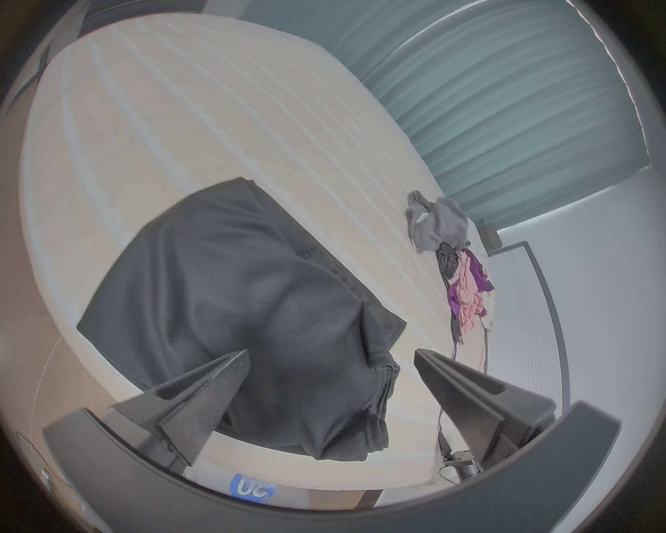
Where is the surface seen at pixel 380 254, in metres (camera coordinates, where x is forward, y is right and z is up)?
(0.298, 0.082, 0.021)

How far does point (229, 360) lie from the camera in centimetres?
7.6

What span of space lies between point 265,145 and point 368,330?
0.892 feet

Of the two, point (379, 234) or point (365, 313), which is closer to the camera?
point (365, 313)

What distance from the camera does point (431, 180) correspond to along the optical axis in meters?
0.91

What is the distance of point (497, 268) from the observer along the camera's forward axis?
1004 millimetres

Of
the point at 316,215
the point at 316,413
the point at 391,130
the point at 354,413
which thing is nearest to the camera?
the point at 316,413

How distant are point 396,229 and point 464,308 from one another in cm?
39.7

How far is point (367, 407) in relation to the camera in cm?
17.7

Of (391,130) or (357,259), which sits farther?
(391,130)

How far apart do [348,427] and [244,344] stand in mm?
147

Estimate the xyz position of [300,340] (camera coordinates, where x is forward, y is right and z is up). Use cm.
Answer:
(15.4, -2.8, -6.6)

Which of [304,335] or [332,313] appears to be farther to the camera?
[332,313]

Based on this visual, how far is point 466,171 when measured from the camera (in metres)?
1.14

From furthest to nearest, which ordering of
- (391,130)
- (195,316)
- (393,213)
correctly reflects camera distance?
(391,130) > (393,213) > (195,316)

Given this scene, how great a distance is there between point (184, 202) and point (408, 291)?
0.36m

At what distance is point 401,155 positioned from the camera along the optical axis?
2.020 feet

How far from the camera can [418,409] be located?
0.861 feet

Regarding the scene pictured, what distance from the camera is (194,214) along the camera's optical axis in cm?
12.2

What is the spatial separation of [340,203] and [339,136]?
19.3 centimetres

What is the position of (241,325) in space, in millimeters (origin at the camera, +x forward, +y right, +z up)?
(125, -69, -44)

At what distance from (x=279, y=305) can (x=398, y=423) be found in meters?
0.27

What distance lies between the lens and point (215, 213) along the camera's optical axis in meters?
0.13
